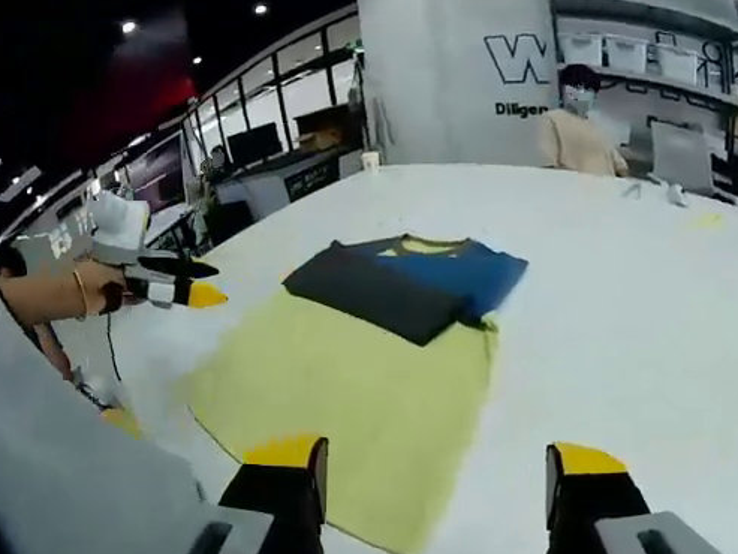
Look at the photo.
The depth of the spot at pixel [521, 354] is 28 centimetres.
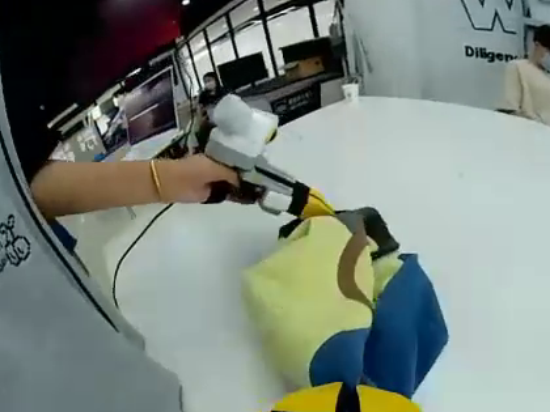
The depth of the spot at pixel [126, 173] is 29 centimetres.
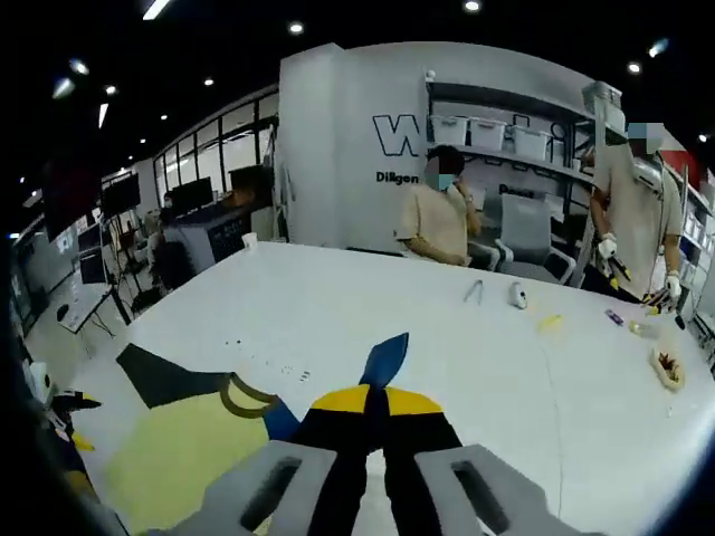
The depth of the spot at pixel [236, 448] is 26 centimetres.
